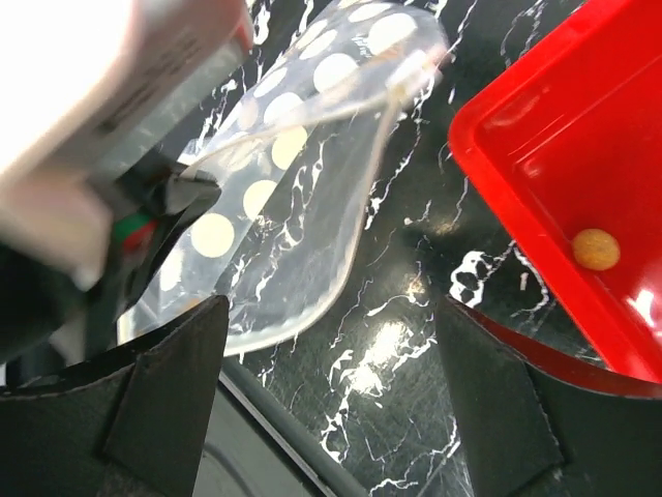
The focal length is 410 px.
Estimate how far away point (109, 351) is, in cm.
9.3
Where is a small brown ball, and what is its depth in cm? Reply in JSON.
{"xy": [596, 249], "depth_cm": 22.0}
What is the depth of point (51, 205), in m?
0.08
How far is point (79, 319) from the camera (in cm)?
10.9
